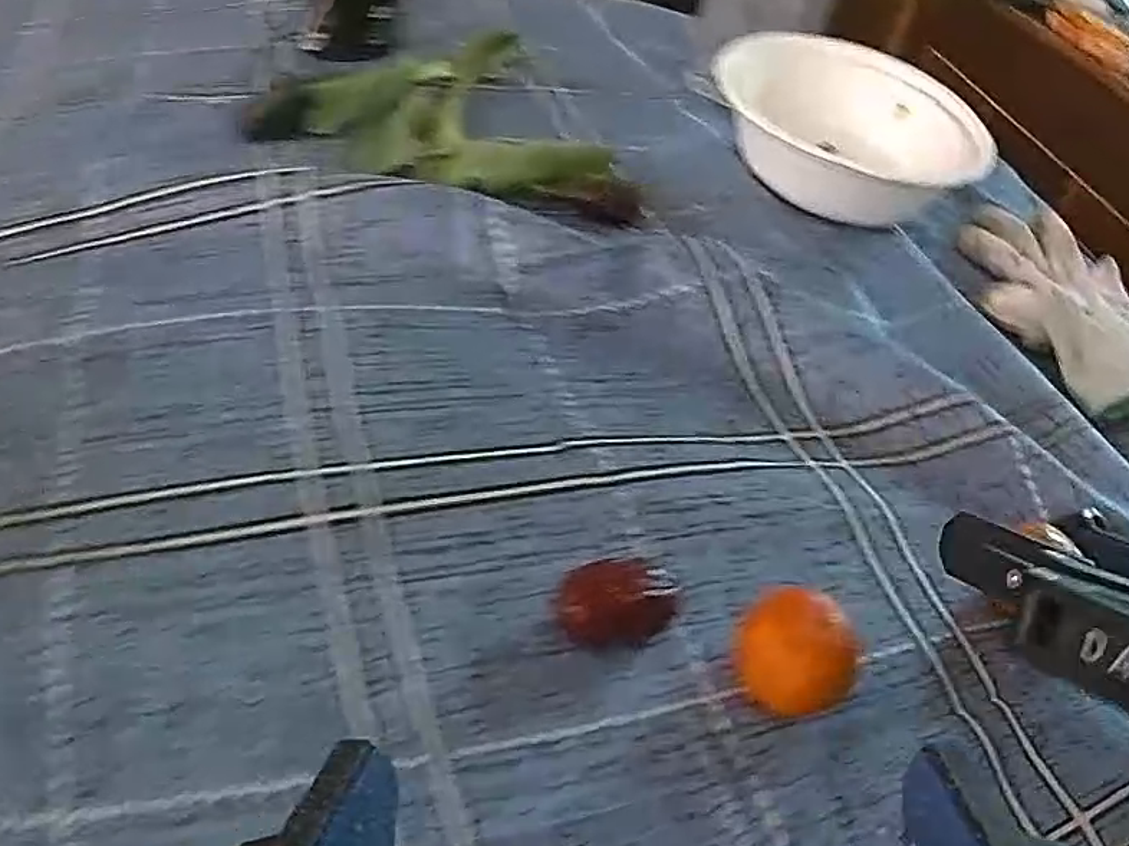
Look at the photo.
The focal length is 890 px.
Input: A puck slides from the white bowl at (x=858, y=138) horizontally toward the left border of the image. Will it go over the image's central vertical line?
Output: Yes.
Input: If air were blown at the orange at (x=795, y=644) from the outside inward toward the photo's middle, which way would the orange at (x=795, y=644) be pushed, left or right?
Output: Left.
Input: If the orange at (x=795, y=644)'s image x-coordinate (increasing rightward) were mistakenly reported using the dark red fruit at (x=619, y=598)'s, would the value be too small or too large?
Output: Too small.
